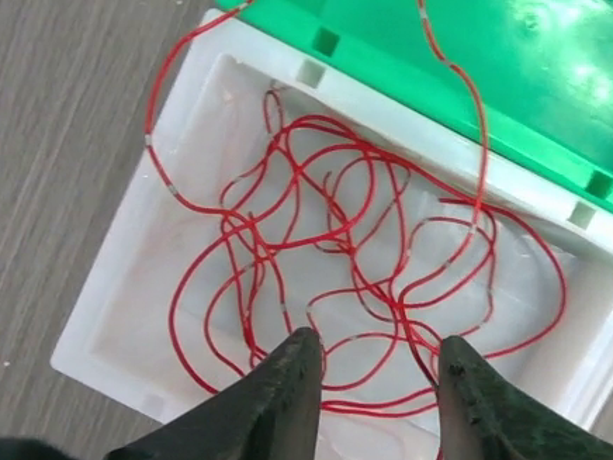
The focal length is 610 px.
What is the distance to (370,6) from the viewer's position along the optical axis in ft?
0.821

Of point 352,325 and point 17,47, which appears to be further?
point 17,47

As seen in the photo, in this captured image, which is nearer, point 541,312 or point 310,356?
point 310,356

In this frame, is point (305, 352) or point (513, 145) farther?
point (513, 145)

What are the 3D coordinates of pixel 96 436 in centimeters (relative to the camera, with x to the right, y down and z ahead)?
(-9.4, 9.4, 28.2)

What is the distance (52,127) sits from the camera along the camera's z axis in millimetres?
276

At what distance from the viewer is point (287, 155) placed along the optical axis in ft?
0.829

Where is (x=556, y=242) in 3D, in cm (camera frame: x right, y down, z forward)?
(10.4, 0.5, 24.3)

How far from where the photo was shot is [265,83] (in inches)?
7.61

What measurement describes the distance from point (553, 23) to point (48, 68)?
0.210 m

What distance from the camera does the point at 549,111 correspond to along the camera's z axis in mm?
241

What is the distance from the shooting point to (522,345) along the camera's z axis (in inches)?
9.69

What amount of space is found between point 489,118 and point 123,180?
0.165 metres

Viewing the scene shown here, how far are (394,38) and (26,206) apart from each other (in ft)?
0.567

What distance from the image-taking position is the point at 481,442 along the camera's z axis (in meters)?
0.076

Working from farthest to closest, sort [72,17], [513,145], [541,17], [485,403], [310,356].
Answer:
1. [72,17]
2. [541,17]
3. [513,145]
4. [310,356]
5. [485,403]

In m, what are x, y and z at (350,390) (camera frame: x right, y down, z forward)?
(0.020, 0.069, 0.257)

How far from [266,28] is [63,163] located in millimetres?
135

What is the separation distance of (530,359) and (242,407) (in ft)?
0.614

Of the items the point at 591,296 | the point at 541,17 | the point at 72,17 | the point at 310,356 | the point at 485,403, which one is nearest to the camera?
the point at 485,403

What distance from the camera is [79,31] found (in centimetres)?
27.2

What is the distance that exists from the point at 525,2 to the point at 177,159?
0.504 ft

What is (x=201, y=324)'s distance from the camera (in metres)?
0.268
